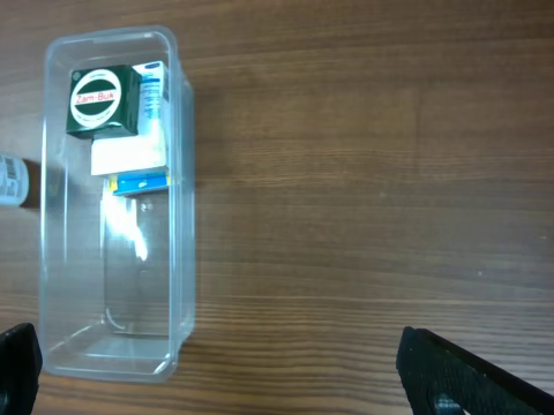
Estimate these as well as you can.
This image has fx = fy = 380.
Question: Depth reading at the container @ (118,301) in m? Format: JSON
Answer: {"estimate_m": 0.433}

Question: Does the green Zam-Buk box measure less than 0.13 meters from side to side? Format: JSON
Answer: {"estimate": true}

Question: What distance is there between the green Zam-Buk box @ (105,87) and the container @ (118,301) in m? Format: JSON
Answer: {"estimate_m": 0.238}

